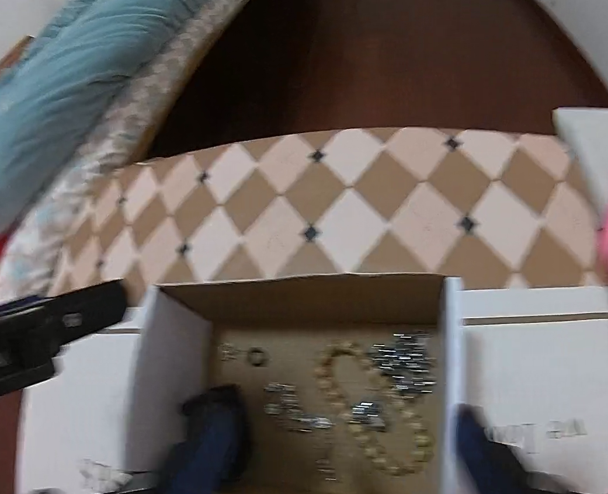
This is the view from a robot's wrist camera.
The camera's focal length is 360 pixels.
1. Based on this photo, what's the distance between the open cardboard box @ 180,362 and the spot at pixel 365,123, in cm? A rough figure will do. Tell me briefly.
Just about 91 centimetres.
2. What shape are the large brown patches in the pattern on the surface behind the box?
Diamond
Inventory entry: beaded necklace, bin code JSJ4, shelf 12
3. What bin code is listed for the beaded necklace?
The bin code listed for the beaded necklace is JSJ4.
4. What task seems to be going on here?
Sorting or packing jewelry
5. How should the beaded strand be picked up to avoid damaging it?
Lift it gently without tugging, so the string doesn't snap or tangle.
